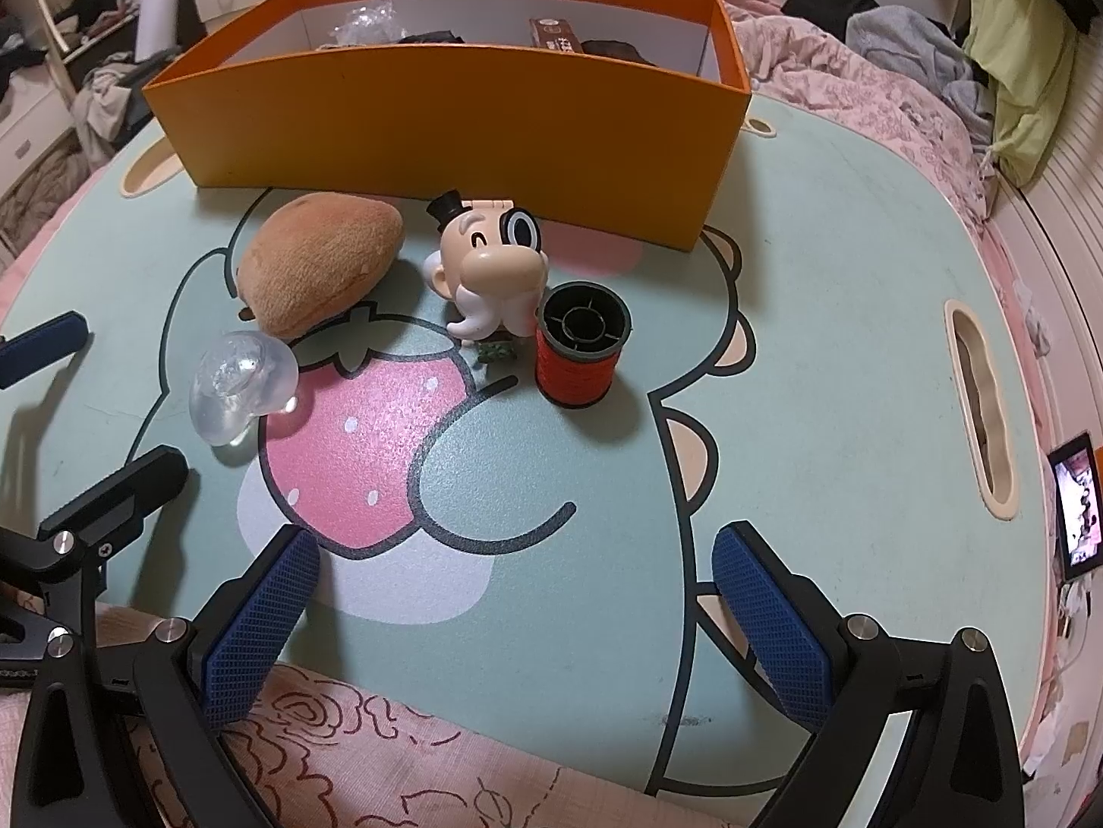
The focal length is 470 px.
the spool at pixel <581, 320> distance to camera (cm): 11
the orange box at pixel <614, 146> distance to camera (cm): 12
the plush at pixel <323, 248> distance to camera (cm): 12
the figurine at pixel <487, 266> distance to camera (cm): 11
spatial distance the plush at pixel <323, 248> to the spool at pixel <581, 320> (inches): 3
